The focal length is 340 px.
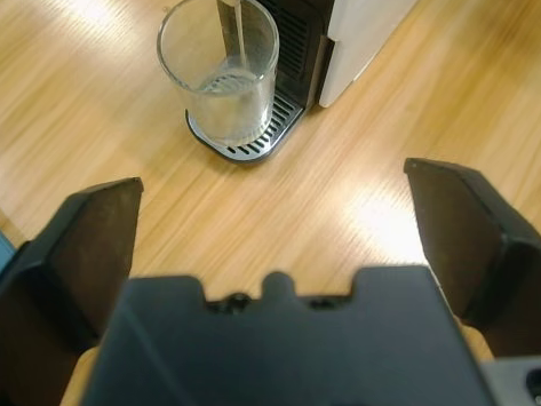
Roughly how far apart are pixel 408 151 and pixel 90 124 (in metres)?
0.286

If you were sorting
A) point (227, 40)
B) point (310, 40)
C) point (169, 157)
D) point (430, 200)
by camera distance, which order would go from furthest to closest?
point (169, 157)
point (227, 40)
point (310, 40)
point (430, 200)

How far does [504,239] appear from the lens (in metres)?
0.073

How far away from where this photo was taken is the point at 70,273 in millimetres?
78

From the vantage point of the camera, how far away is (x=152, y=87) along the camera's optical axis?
0.314 meters

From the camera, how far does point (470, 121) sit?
1.024ft

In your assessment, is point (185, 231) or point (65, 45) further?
point (65, 45)

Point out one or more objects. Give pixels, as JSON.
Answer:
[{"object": "glass", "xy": [217, 66]}]

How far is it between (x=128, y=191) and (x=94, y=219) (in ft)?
0.072

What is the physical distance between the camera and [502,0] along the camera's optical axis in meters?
0.345

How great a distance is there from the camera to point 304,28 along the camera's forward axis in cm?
20.5

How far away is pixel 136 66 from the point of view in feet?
1.044

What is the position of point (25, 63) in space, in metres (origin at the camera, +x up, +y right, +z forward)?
(0.131, -0.230, 0.316)

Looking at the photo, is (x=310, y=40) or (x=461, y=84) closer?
(x=310, y=40)

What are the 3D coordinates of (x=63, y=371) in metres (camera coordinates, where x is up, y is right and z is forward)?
(-0.040, -0.050, 0.081)

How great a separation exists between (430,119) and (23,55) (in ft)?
1.265

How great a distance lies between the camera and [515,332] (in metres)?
0.077

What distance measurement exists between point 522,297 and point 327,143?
0.792 feet
